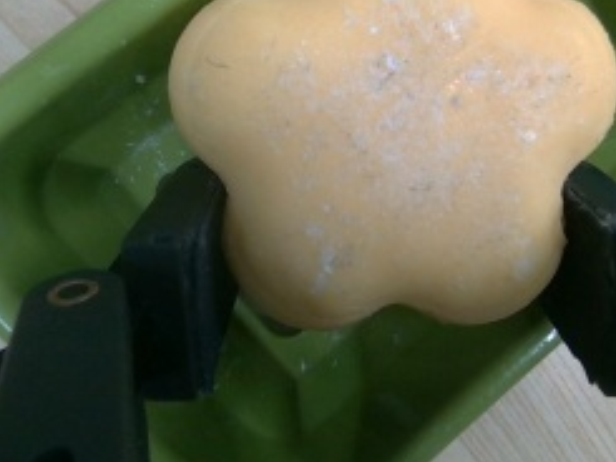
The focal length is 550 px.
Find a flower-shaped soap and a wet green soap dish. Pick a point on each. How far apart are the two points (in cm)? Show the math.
Flower-shaped soap: at (393, 84), depth ≈ 5.5 cm
Wet green soap dish: at (350, 400), depth ≈ 10.2 cm
Offset across the image ≈ 5.2 cm
Depth offset = 10.2 - 5.5 = 4.7 cm
Straight-line distance = sqrt(offset across the image^2 + depth offset^2) = sqrt(5.2^2 + 4.7^2) = 7.0 cm
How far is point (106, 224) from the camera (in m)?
0.098
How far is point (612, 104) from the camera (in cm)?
6.1
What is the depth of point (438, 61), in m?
0.055
